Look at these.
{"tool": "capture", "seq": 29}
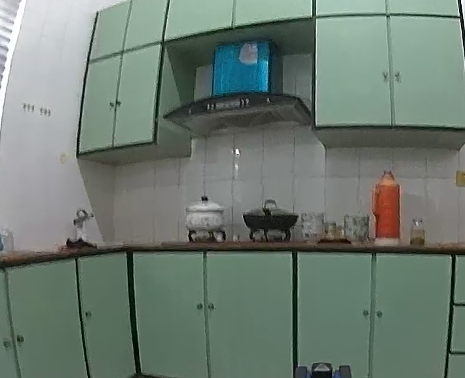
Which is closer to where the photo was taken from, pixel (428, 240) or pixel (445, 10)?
pixel (445, 10)
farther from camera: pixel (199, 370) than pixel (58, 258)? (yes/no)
yes
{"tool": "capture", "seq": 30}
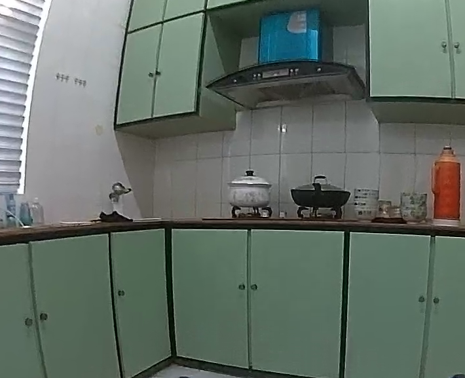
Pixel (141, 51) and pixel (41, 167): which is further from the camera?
pixel (141, 51)
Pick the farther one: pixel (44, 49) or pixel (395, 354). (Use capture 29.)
pixel (44, 49)
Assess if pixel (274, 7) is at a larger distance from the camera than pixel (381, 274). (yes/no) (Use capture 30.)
yes
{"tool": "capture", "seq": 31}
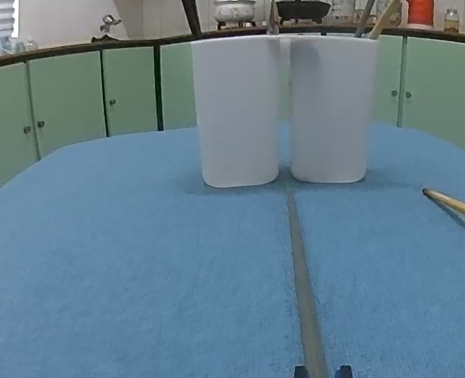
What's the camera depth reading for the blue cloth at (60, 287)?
0.20m
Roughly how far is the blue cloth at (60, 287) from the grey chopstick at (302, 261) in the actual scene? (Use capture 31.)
0.13m
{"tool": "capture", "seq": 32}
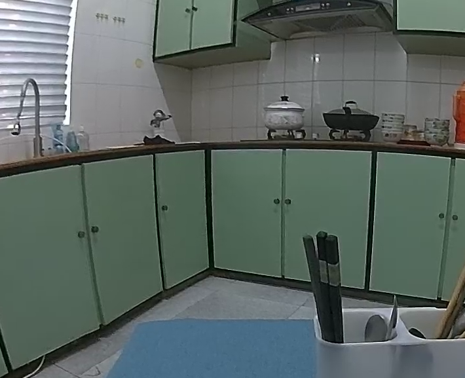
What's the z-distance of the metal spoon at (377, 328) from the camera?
0.35m
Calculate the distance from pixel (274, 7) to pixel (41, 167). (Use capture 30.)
1.50m
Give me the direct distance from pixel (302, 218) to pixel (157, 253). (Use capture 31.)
0.10m
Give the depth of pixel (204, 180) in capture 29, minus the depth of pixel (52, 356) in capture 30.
1.30m
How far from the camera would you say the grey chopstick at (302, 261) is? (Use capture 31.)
0.20m
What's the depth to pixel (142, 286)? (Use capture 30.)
1.90m
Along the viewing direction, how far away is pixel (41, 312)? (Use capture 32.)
1.38m
